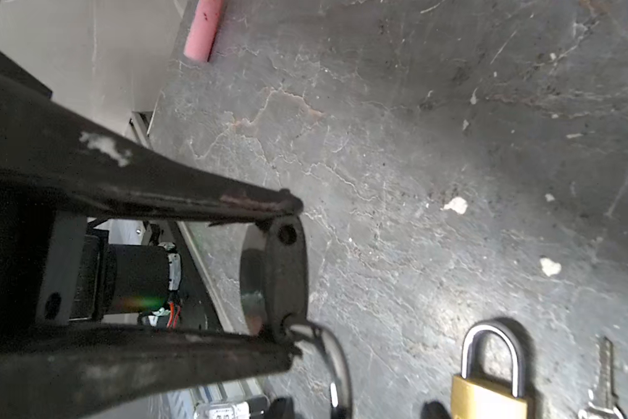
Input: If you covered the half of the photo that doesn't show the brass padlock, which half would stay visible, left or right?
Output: right
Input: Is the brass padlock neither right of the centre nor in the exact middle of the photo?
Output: no
